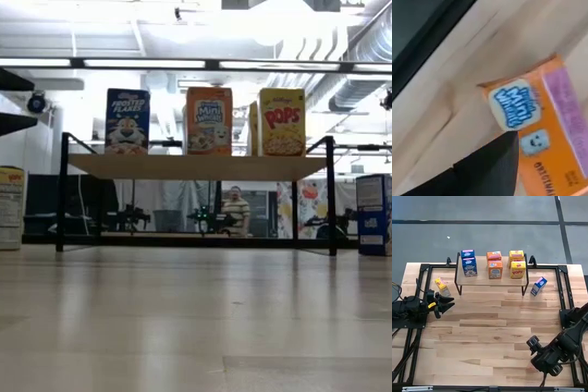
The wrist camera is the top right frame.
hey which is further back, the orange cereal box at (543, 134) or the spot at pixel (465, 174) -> The orange cereal box at (543, 134).
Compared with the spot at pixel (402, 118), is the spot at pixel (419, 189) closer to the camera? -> Yes.
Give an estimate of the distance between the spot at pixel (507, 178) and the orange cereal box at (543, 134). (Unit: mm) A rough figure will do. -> 50 mm.
